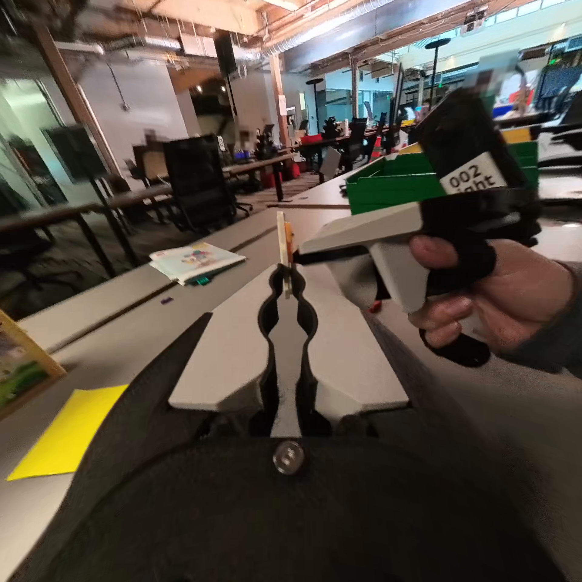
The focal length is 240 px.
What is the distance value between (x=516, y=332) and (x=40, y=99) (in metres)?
6.922

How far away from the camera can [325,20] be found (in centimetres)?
478.9

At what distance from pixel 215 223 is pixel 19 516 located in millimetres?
2192

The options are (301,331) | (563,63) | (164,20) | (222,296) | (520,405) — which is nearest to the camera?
(520,405)

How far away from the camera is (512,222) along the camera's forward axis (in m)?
0.158

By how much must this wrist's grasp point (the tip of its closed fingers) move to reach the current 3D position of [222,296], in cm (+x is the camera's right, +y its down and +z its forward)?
(-10.5, 2.4, 21.8)

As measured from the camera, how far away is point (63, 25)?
10.848ft

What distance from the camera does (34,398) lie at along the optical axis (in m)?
0.253

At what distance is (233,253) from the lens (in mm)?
505

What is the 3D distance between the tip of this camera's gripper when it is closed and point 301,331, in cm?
13.7

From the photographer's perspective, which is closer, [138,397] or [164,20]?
[138,397]

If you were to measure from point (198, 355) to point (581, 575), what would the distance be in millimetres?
192

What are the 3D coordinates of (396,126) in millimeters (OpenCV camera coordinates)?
(1822, -2853, 4236)

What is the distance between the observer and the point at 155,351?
286 mm

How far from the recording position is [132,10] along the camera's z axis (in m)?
4.016

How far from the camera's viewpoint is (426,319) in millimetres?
171

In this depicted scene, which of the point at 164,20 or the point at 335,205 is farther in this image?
the point at 164,20

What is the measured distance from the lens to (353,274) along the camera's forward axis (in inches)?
7.29

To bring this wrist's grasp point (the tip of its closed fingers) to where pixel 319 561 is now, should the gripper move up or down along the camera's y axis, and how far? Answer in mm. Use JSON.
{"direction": "down", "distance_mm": 57}

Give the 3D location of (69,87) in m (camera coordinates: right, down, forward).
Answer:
(-3.156, -2.901, 3.485)

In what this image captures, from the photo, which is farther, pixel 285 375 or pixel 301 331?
pixel 301 331

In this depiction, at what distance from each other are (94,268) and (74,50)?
11.745 feet

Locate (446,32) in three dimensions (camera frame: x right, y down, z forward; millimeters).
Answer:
(3041, -5062, 4789)

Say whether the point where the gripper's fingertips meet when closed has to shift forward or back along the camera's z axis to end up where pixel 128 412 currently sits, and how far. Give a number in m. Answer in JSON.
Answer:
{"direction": "back", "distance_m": 0.090}

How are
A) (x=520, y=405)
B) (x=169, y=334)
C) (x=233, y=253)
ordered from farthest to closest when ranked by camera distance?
(x=233, y=253) → (x=169, y=334) → (x=520, y=405)

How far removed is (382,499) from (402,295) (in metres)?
0.108

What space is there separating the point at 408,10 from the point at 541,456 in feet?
23.208
